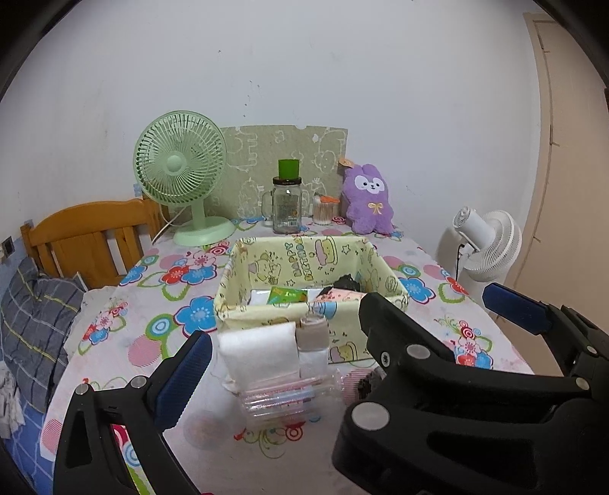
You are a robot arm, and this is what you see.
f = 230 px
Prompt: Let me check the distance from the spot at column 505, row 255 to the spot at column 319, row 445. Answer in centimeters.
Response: 76.2 cm

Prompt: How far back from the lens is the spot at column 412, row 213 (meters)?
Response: 0.774 m

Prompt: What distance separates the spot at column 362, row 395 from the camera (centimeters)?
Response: 20.6 cm

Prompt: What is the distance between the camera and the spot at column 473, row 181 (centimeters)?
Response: 73.6 cm

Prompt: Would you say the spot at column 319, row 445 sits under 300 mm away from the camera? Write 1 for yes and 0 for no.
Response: 1

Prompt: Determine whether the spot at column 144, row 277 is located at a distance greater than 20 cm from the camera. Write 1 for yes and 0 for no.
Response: 1

